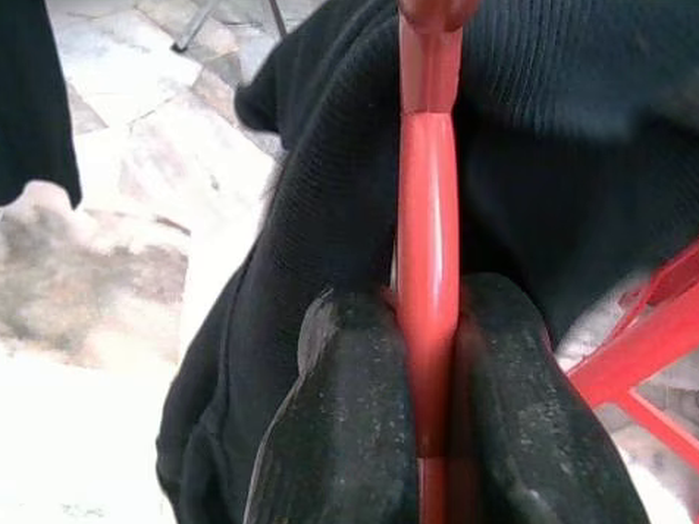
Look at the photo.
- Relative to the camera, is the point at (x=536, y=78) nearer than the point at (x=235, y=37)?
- yes
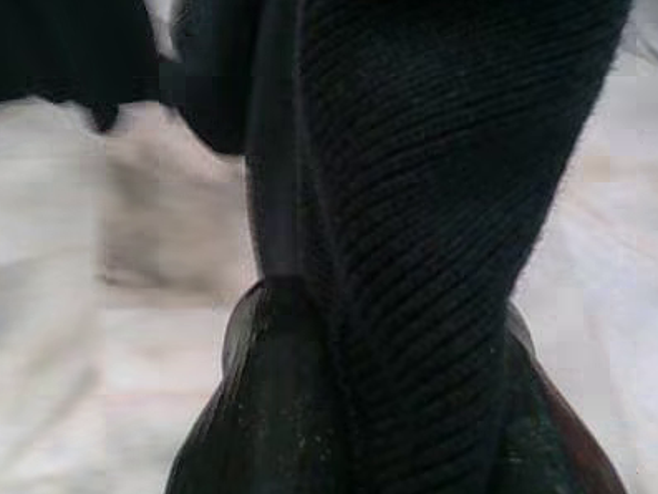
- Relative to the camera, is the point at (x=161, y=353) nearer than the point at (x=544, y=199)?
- no
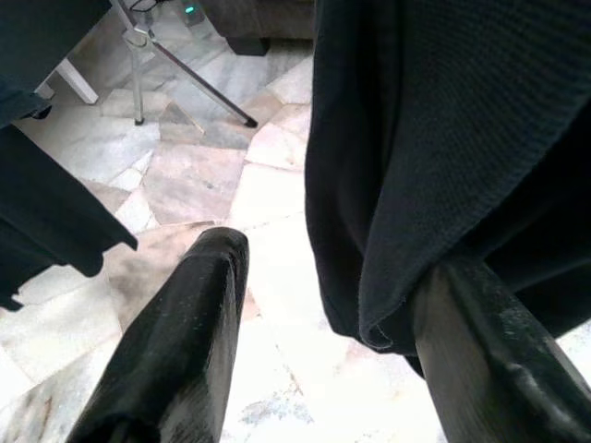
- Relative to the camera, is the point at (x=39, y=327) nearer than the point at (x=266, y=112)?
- yes
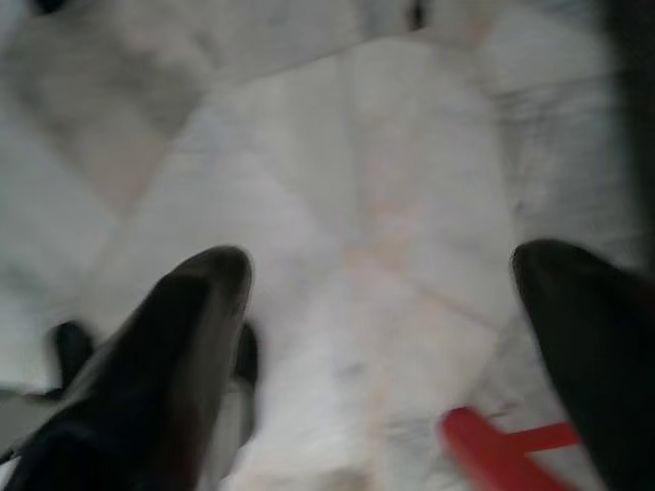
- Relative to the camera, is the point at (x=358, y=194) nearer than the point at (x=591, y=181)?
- yes
